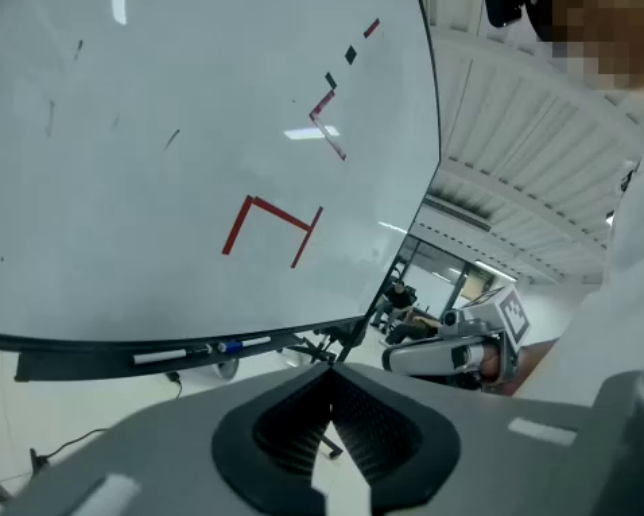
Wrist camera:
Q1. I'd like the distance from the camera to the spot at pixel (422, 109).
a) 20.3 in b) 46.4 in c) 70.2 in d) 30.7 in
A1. a

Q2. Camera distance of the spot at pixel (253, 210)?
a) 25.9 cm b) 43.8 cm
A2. a

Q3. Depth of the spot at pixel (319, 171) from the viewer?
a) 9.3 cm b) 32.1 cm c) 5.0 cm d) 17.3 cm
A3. b

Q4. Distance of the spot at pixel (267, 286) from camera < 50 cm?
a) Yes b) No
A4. a

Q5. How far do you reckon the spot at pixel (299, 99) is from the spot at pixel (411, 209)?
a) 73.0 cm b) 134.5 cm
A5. a

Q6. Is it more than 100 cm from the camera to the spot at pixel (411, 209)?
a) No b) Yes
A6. a

